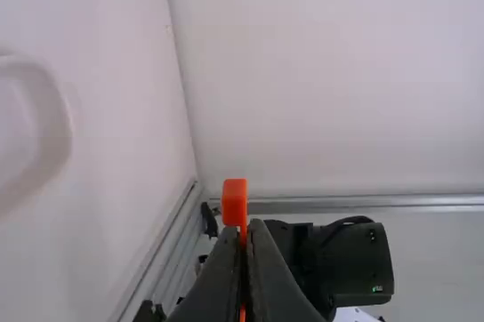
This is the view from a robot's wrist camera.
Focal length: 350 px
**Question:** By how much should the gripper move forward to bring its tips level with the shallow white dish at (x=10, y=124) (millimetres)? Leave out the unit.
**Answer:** 261

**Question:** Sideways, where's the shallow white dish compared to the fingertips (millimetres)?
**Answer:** left by 253

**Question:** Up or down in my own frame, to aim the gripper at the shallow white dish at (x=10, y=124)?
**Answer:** down

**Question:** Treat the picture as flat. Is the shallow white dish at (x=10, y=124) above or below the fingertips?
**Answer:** above

